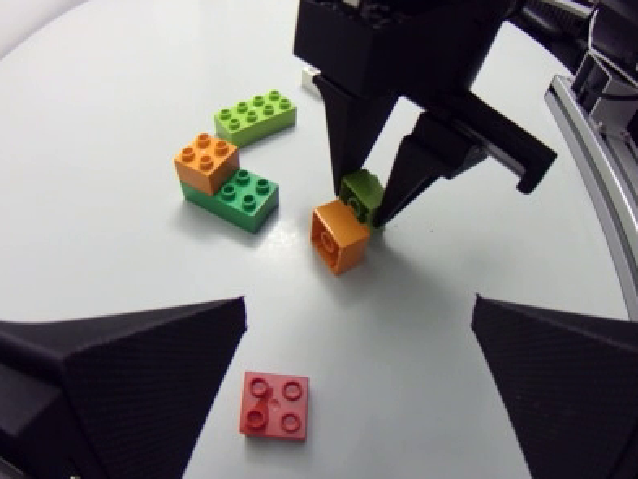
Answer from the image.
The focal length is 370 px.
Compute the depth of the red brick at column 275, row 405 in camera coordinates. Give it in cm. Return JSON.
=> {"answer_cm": 16.2}
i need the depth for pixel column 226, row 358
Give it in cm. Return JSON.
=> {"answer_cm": 10.1}
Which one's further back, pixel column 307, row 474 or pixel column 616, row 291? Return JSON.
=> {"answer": "pixel column 616, row 291"}
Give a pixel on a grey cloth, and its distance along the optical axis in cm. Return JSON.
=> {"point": null, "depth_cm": null}
